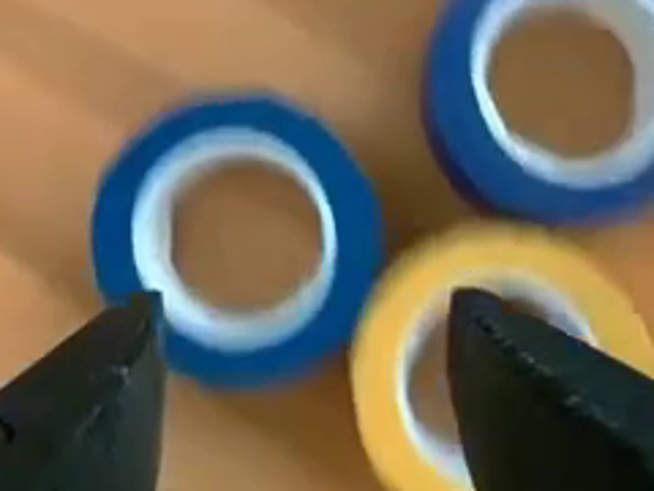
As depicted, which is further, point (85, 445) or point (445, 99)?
point (445, 99)

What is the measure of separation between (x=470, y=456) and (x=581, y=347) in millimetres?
20

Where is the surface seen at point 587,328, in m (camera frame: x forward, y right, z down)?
(0.185, 0.051, 0.016)

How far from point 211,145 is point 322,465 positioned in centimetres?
8.1

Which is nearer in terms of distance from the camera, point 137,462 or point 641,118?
point 137,462

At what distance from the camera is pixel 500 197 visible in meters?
0.183

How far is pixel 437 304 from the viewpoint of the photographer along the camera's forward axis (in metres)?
0.187

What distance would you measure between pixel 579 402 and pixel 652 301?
0.138 meters

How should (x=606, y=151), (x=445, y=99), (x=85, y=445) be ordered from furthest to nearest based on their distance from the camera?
1. (x=606, y=151)
2. (x=445, y=99)
3. (x=85, y=445)

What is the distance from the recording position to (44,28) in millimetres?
212

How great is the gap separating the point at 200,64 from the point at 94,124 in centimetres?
3.0

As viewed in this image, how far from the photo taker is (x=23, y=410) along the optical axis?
72 mm

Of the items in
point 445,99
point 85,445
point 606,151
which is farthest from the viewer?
point 606,151

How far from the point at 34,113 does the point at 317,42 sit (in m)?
0.073

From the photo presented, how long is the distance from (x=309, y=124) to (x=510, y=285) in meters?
0.053

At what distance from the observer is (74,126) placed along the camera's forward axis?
21.3 centimetres

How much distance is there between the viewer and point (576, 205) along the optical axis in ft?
0.601

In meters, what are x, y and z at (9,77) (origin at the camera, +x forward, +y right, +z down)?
(0.212, -0.080, -0.042)

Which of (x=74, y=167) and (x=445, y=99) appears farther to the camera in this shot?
(x=74, y=167)

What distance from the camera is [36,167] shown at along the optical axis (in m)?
0.213

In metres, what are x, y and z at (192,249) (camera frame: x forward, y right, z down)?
(0.213, -0.033, 0.001)

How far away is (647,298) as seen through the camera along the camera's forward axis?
20.8 centimetres

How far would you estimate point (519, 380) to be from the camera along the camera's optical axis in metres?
0.088
